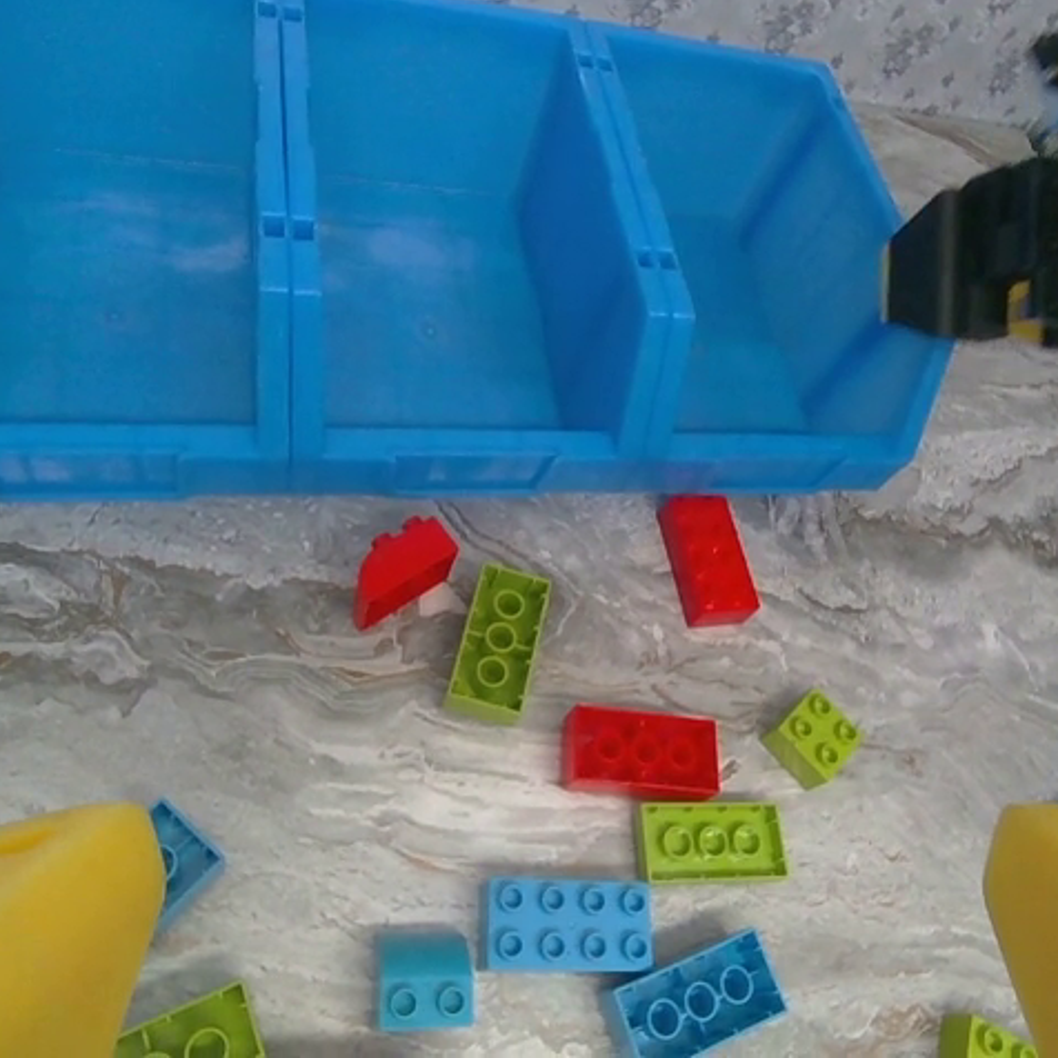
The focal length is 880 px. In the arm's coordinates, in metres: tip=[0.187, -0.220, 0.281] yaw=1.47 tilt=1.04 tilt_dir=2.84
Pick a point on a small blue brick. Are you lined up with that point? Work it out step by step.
Small blue brick: pixel (430, 976)
Going straight down, the gripper lands at: (341, 1002)
Gap right in the image ~ 0.026 m
Gap up in the image ~ 0.007 m
Image right, in the arm's axes = (cos(yaw), sin(yaw)) = (cos(1.47), sin(1.47)) = (0.101, 0.995)
Image up, in the arm's axes = (-sin(yaw), cos(yaw)) = (-0.995, 0.101)
Move = gap right * image right + gap up * image up = 0.026 * (0.101, 0.995) + 0.007 * (-0.995, 0.101) = (-0.004, 0.027) m
Goal = tip + move = (0.187, -0.220) + (-0.004, 0.027) = (0.183, -0.193) m
Distance to move = sqrt((-0.004)**2 + 0.027**2) = 0.027 m
Lined up (within 0.02 m)? 0.027 >= 0.02, so no
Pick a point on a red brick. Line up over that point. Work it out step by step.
Red brick: pixel (641, 750)
Going straight down, the gripper lands at: (341, 1002)
Gap right in the image ~ 0.109 m
Gap up in the image ~ 0.094 m
Image right, in the arm's axes = (cos(yaw), sin(yaw)) = (cos(1.47), sin(1.47)) = (0.101, 0.995)
Image up, in the arm's axes = (-sin(yaw), cos(yaw)) = (-0.995, 0.101)
Move = gap right * image right + gap up * image up = 0.109 * (0.101, 0.995) + 0.094 * (-0.995, 0.101) = (-0.083, 0.118) m
Goal = tip + move = (0.187, -0.220) + (-0.083, 0.118) = (0.104, -0.102) m
Distance to move = sqrt((-0.083)**2 + 0.118**2) = 0.144 m
Lined up to begin with (within 0.02 m)? 0.144 >= 0.02, so no
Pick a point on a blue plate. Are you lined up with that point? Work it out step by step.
Blue plate: pixel (570, 923)
Going straight down, the gripper lands at: (341, 1002)
Gap right in the image ~ 0.079 m
Gap up in the image ~ 0.027 m
Image right, in the arm's axes = (cos(yaw), sin(yaw)) = (cos(1.47), sin(1.47)) = (0.101, 0.995)
Image up, in the arm's axes = (-sin(yaw), cos(yaw)) = (-0.995, 0.101)
Move = gap right * image right + gap up * image up = 0.079 * (0.101, 0.995) + 0.027 * (-0.995, 0.101) = (-0.019, 0.081) m
Goal = tip + move = (0.187, -0.220) + (-0.019, 0.081) = (0.168, -0.139) m
Distance to move = sqrt((-0.019)**2 + 0.081**2) = 0.083 m
Lined up (within 0.02 m)? 0.083 >= 0.02, so no
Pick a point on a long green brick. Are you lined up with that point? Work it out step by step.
Long green brick: pixel (501, 641)
Going straight down, the gripper lands at: (341, 1002)
Gap right in the image ~ 0.049 m
Gap up in the image ~ 0.139 m
Image right, in the arm's axes = (cos(yaw), sin(yaw)) = (cos(1.47), sin(1.47)) = (0.101, 0.995)
Image up, in the arm's axes = (-sin(yaw), cos(yaw)) = (-0.995, 0.101)
Move = gap right * image right + gap up * image up = 0.049 * (0.101, 0.995) + 0.139 * (-0.995, 0.101) = (-0.133, 0.063) m
Goal = tip + move = (0.187, -0.220) + (-0.133, 0.063) = (0.054, -0.157) m
Distance to move = sqrt((-0.133)**2 + 0.063**2) = 0.147 m
Lined up (within 0.02 m)? 0.147 >= 0.02, so no
